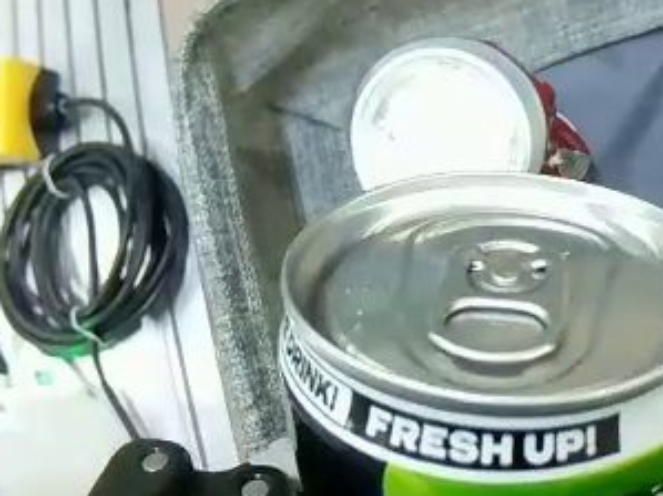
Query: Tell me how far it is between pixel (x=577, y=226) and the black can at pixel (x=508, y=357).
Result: Roughly 3.0 centimeters.
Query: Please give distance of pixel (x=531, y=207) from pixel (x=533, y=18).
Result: Roughly 19.2 centimeters.
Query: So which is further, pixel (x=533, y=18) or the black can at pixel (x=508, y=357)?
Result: Pixel (x=533, y=18).
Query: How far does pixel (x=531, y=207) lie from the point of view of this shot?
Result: Roughly 12.0 centimeters.
